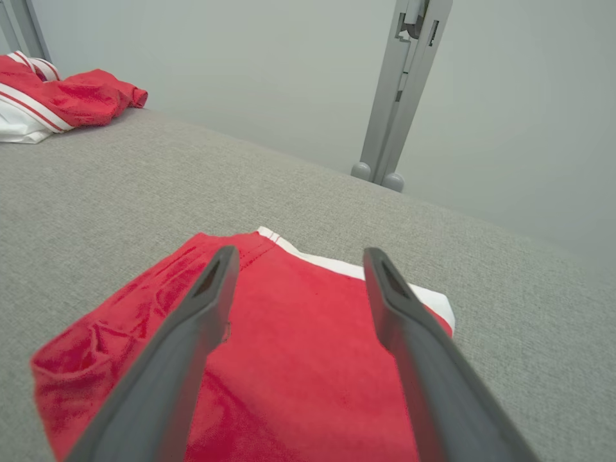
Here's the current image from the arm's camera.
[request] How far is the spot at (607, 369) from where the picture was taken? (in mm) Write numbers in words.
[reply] two hundred fourteen millimetres
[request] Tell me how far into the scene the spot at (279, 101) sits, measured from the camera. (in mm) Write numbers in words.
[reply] six hundred fifty-nine millimetres
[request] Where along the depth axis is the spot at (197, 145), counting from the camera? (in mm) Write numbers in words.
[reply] three hundred eighty-three millimetres
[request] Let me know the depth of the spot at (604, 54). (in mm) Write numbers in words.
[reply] four hundred twenty-one millimetres
